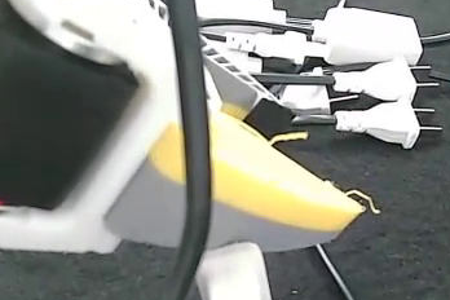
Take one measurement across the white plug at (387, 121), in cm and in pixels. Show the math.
True span ≈ 1.8 cm
Endpoints: (383, 140), (393, 102)
Span in pixels = sqrt((393 - 383)^2 + (140 - 102)^2) = 39 px
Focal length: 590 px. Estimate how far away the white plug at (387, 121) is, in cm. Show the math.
Distance from the camera = focal length * true span / span in pixels = 590 * 1.8 / 39 = 27.2 cm
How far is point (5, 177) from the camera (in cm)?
10.3
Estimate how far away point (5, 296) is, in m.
0.212
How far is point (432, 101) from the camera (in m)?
0.296
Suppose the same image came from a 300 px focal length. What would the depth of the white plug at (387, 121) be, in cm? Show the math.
Distance from the camera = focal length * true span / span in pixels = 300 * 1.8 / 39 = 13.8 cm
